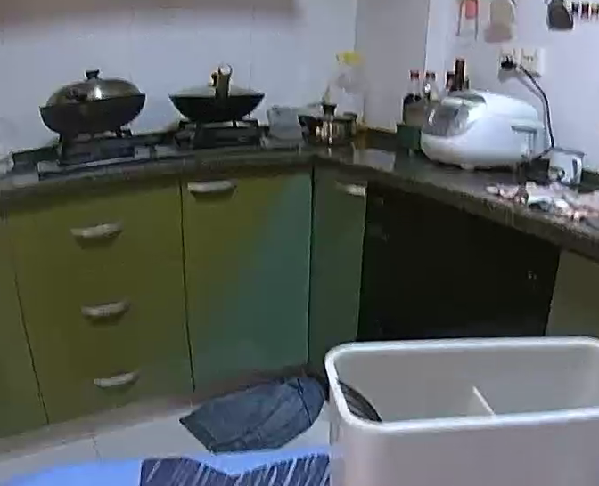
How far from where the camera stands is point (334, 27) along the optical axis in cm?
214.7

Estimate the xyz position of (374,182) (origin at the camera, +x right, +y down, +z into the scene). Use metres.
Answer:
(0.184, -0.156, 1.369)

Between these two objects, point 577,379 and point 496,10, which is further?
point 496,10

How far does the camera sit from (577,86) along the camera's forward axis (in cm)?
139.8

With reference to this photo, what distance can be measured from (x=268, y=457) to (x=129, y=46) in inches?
69.38

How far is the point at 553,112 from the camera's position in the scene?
1483 millimetres

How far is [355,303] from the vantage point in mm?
1525

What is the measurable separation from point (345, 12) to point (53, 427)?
1.87 meters

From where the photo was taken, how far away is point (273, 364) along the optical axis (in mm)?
1783

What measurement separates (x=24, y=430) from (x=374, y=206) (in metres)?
1.19

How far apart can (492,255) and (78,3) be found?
62.31 inches

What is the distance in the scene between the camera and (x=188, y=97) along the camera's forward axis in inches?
64.70

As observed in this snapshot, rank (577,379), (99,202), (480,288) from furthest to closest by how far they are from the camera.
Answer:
(99,202), (480,288), (577,379)

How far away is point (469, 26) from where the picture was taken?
1.74 meters

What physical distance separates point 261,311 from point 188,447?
473 millimetres

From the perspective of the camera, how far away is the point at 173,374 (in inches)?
63.72

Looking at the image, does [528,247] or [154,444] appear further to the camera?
[154,444]

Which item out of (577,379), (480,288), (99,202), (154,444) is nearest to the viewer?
(577,379)

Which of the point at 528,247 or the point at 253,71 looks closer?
the point at 528,247

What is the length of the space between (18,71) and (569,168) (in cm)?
172.8

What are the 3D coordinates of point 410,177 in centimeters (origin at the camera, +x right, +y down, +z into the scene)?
(24.9, -15.5, 124.1)

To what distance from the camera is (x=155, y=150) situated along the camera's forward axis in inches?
61.92

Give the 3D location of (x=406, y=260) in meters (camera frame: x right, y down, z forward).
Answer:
(0.252, 0.038, 1.284)
